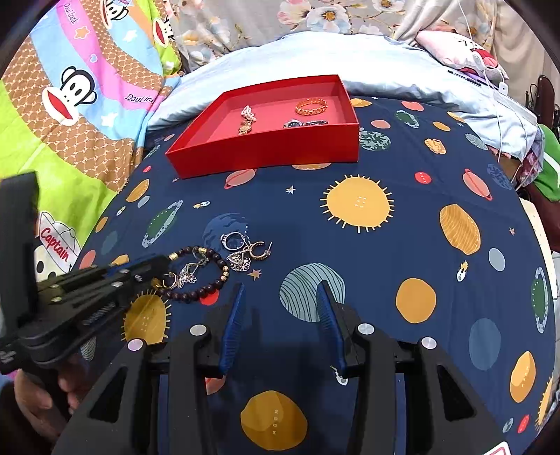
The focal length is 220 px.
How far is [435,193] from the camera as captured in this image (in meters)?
0.18

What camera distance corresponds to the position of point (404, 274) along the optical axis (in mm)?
148

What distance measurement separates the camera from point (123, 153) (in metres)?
0.40

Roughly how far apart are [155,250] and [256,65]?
0.67 m

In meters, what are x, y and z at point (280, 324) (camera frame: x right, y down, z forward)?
(-0.001, 0.064, 0.149)

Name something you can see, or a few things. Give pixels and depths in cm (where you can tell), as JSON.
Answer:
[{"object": "pale blue pillow", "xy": [385, 60]}, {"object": "cartoon-print blanket", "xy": [70, 105]}, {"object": "tray", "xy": [266, 151], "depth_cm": 23.2}]

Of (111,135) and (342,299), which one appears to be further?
(111,135)

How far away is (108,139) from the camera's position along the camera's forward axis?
1.312 feet

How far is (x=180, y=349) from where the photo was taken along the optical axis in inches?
2.54

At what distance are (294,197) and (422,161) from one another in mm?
168

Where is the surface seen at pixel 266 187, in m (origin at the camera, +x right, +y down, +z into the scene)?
(-0.016, -0.052, 0.231)

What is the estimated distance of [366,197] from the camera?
0.643ft

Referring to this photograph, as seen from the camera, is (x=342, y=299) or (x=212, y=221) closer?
(x=342, y=299)

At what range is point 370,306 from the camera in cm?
14.1

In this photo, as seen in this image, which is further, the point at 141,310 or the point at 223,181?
the point at 223,181

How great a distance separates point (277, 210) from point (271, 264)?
5.7 centimetres

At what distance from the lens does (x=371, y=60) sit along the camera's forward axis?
0.46m

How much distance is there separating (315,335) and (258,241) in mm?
96
